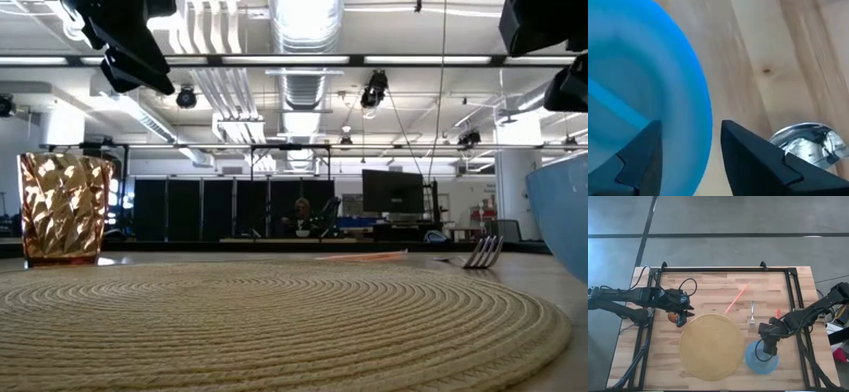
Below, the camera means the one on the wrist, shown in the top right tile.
Estimate how far from the lens the point at (788, 137) is. In inches, please. Leave out the unit. -> 8
Estimate how far from the lens the spoon near (817, 146) is. In inches, please. Leave out the unit. -> 8
Estimate how far from the lens the point at (734, 170) is. In inches, please. Leave out the unit. -> 4
Estimate how far from the lens the point at (820, 129) is. In inches, please. Leave out the unit. -> 8
Estimate how far from the lens the point at (724, 68) is. In inches, please. Leave out the unit. -> 8
Estimate how far from the lens the point at (640, 61) is. In inches, please. Leave out the unit. -> 8
How far does the camera sit from the point at (789, 98)? In inches, please. Leave out the unit. -> 8
